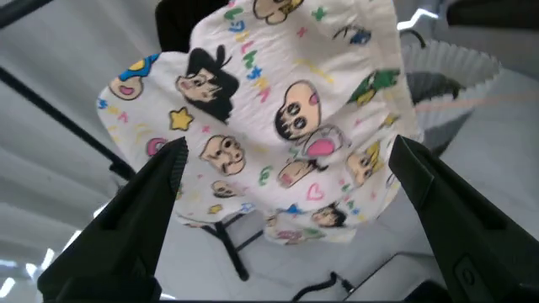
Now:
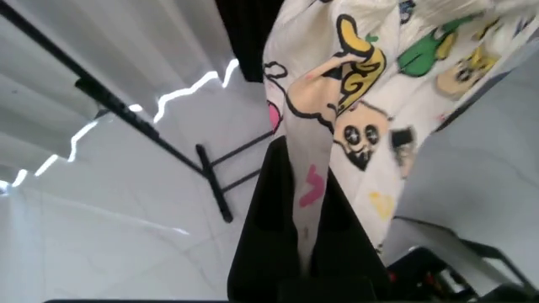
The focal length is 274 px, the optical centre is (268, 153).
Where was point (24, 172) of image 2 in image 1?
[51, 252]
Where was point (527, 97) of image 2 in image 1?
[502, 128]
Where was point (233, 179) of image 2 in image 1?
[245, 238]
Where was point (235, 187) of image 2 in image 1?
[246, 245]
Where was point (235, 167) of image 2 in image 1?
[246, 225]
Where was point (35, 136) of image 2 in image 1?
[63, 217]
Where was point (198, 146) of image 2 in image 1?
hidden
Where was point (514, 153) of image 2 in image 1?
[503, 180]
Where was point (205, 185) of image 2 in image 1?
[220, 247]
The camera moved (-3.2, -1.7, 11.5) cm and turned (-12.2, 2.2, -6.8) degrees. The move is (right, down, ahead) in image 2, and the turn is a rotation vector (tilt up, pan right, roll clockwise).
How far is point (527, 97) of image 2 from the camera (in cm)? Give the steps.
In image 1: (502, 128)
Lens distortion: small
Without the rotation = (502, 128) rotated by (12.2, -2.2, 6.8) degrees = (496, 97)
Parallax in x = 496 − 527 = -31 px
Pixels from centre = 496 − 268 = 228 px
Depth = (focal length × move right − pixels from centre × move ahead) / parallax = (274 × (-3.2) − 228 × 11.5) / (-31) = (-876.8 − 2622) / (-31) = -3498.8 / (-31) = 112.9 cm
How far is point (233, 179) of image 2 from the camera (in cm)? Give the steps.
In image 1: (245, 238)
Lens distortion: small
Without the rotation = (245, 238) rotated by (12.2, -2.2, 6.8) degrees = (229, 174)
Parallax in y = 174 − 179 = -5 px, too small to triangulate
Estimated depth ≈ 122.4 cm
